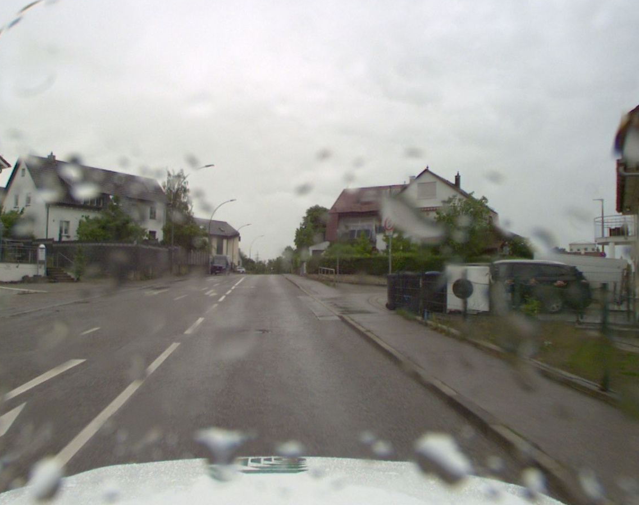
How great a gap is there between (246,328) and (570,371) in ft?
21.1

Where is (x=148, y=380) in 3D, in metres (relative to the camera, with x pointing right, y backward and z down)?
(-2.21, -6.69, 1.60)

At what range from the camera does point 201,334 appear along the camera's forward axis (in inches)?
422

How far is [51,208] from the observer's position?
46.8 m

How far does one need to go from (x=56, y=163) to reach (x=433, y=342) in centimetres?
5165

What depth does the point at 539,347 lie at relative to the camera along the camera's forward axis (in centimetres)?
939

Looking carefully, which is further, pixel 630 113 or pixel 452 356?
pixel 630 113

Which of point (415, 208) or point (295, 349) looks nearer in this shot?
point (295, 349)

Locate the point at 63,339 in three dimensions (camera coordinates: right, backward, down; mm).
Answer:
(-5061, -10124, 1676)

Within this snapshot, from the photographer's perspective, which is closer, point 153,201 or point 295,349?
point 295,349

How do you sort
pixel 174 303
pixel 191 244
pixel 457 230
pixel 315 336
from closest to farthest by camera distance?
pixel 315 336 < pixel 174 303 < pixel 457 230 < pixel 191 244

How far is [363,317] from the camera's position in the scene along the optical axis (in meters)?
13.1

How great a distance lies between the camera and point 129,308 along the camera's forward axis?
1646 cm

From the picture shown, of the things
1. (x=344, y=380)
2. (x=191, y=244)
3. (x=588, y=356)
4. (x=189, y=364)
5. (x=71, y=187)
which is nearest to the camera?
(x=344, y=380)

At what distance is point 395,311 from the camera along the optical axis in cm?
1420

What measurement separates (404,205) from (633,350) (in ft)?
161

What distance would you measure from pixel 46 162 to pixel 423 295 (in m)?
48.4

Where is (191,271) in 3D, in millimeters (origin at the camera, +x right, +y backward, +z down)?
(-14186, -57598, 1989)

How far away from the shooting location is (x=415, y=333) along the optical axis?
1032 centimetres

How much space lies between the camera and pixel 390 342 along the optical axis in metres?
9.28

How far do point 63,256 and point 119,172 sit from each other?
2270 cm

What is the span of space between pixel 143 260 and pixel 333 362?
105 ft

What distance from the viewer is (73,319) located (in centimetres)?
1347
